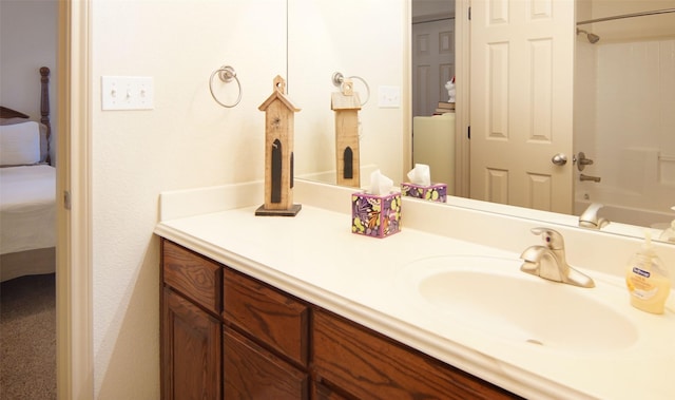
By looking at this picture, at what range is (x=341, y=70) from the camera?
1729mm

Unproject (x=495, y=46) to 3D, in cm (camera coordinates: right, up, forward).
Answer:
(40, 39, 117)

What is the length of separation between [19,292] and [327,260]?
2.74 meters

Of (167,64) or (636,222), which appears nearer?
(636,222)

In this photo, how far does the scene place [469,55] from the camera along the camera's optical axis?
121 cm

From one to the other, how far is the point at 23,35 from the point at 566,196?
497cm

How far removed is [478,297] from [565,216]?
0.99ft

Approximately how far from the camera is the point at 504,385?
607mm

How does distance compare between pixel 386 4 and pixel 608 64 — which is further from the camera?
pixel 386 4

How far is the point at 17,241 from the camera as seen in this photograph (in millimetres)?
2686

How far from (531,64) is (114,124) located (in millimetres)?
1169

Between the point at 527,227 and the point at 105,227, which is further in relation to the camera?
the point at 105,227

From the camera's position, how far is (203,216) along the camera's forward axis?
60.9 inches

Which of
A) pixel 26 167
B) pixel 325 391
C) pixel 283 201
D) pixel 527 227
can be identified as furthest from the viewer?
pixel 26 167

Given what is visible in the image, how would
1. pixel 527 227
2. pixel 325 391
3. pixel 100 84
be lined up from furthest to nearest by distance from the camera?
pixel 100 84 → pixel 527 227 → pixel 325 391

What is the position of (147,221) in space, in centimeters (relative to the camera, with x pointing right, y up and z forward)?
(-61, -7, 146)

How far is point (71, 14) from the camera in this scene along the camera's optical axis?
4.18ft

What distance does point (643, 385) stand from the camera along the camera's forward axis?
56cm

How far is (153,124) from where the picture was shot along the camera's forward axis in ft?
4.73

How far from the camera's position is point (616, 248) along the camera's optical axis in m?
0.98

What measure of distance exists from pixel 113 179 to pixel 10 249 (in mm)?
1804

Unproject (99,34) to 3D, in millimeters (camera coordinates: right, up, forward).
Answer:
(-684, 476, 1315)

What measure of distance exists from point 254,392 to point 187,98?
0.95m
